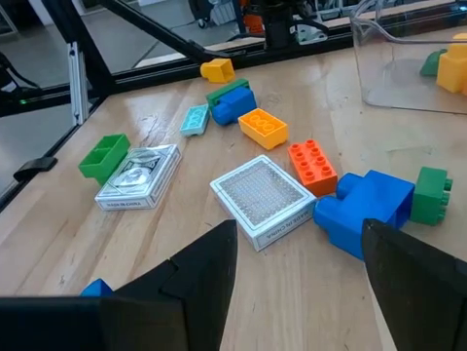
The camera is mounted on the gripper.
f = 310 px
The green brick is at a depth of 23 centimeters.
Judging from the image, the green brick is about 4 centimeters long.
